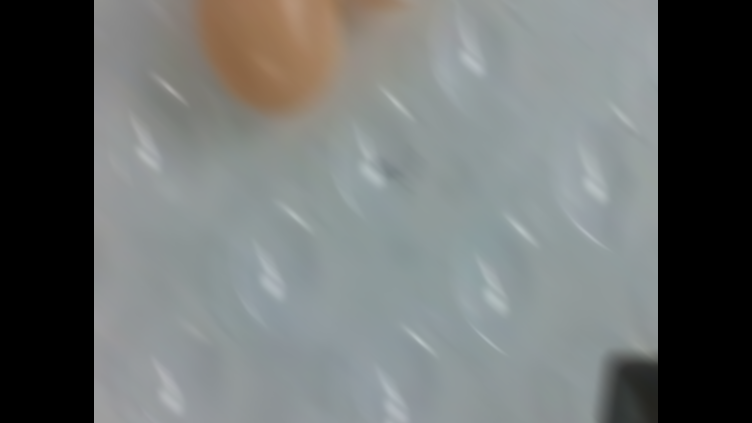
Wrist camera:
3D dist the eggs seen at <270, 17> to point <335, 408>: 12.8 centimeters
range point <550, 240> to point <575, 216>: 1.2 centimeters
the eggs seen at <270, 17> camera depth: 25.4 centimeters
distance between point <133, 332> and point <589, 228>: 15.7 centimeters
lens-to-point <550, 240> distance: 29.0 centimeters
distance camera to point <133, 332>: 29.1 centimeters
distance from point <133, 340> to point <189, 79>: 9.0 centimeters
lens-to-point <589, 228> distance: 29.1 centimeters
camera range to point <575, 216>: 29.1 centimeters
